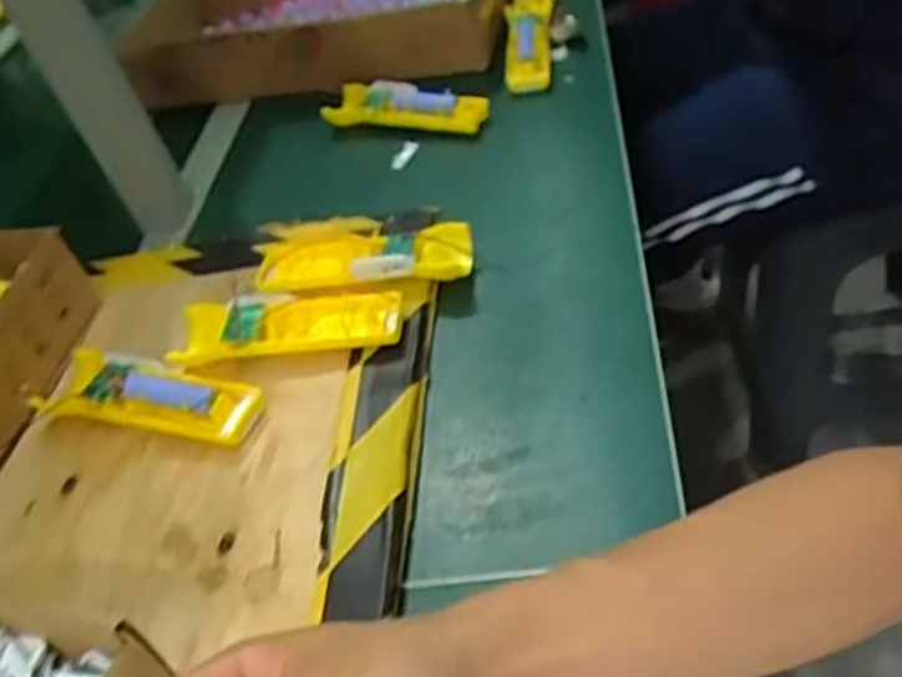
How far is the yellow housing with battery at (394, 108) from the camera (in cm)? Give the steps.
Opposite edges: (321, 108), (488, 117)
True size: about 16.4 cm
Size in the image = sqrt((488 - 321)^2 + (117 - 108)^2) = 167 px
Focal length: about 870 px
Depth = focal length * true size / size in the image = 870 * 16.4 / 167 = 85.4 cm
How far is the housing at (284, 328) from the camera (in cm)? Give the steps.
Opposite edges: (166, 355), (402, 330)
True size: about 16.9 cm
Size in the image = sqrt((402 - 166)^2 + (355 - 330)^2) = 237 px
Depth = focal length * true size / size in the image = 870 * 16.9 / 237 = 62.0 cm
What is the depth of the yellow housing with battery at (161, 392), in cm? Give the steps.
Opposite edges: (31, 398), (246, 435)
True size: about 14.7 cm
Size in the image = sqrt((246 - 31)^2 + (435 - 398)^2) = 218 px
Depth = focal length * true size / size in the image = 870 * 14.7 / 218 = 58.7 cm
